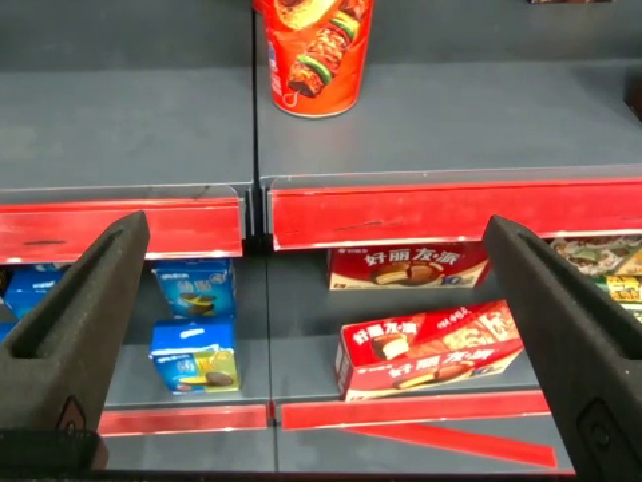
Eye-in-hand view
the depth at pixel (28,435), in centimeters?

around 5.8 centimeters

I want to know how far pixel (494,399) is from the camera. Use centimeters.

around 60.5 centimeters

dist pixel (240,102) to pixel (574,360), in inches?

around 12.4 inches

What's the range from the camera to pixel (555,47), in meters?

around 0.428 meters

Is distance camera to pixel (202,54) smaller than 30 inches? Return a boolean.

true

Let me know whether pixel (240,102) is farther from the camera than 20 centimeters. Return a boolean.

true

